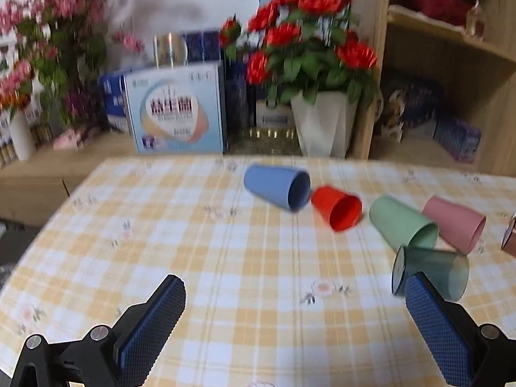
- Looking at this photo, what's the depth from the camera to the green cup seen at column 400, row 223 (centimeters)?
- around 37.3 cm
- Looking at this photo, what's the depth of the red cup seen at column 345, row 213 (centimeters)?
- around 45.3 cm
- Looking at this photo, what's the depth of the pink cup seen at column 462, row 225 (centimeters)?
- around 37.4 cm
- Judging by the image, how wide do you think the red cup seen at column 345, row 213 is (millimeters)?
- around 83 mm
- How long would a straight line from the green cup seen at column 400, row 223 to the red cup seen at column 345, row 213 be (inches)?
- around 4.1 in
